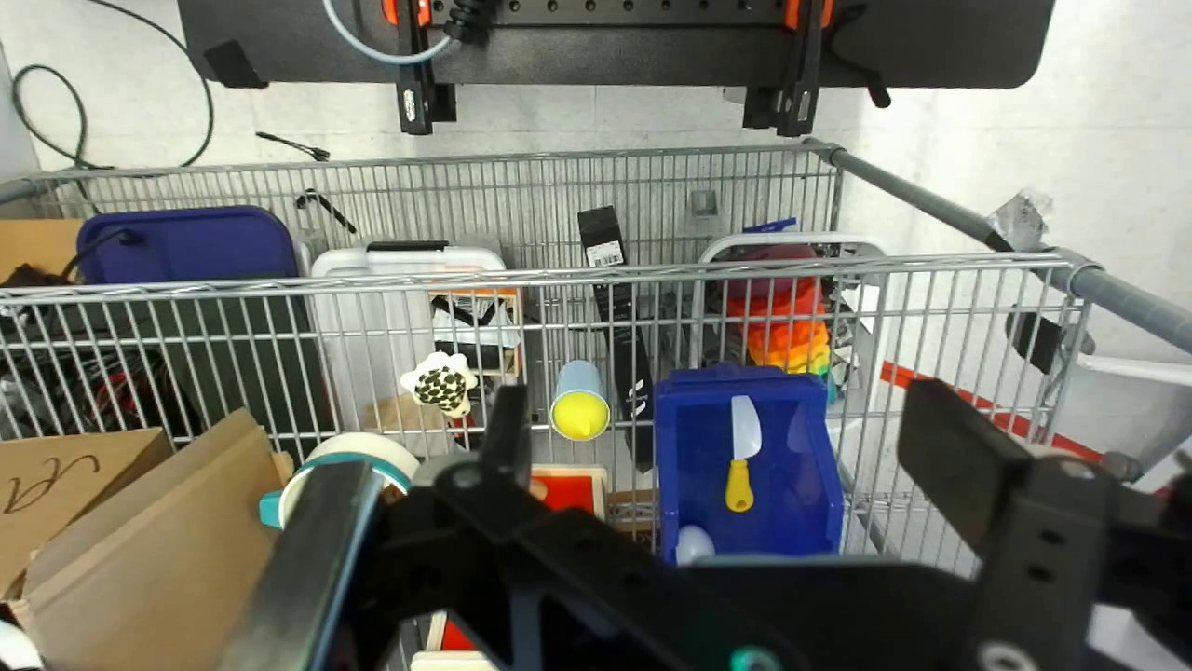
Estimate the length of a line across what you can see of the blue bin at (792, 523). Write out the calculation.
Real span ≈ 13.8 cm
Edges: (658, 466), (833, 455)
Apparent span = √((833 - 658)² + (466 - 455)²) = 175 px
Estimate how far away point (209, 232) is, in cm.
94.9
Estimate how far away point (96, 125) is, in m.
1.198
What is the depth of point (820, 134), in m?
1.227
